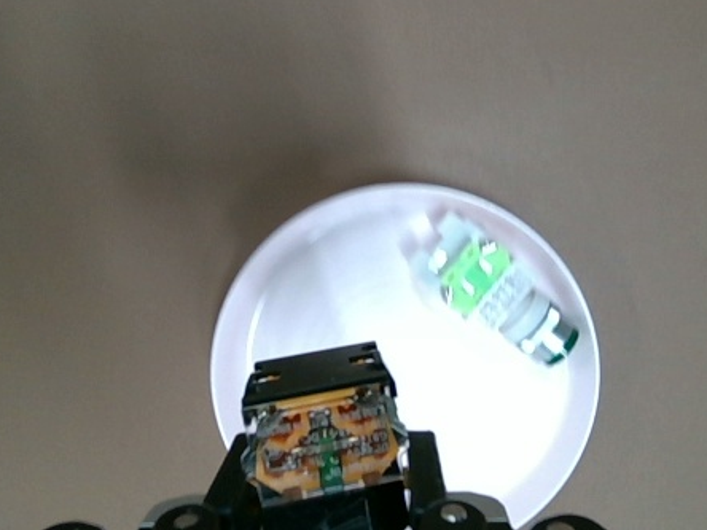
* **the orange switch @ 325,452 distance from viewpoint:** 13.2 cm.
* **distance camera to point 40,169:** 30.5 cm.
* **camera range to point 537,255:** 28.3 cm.
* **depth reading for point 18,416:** 32.3 cm.
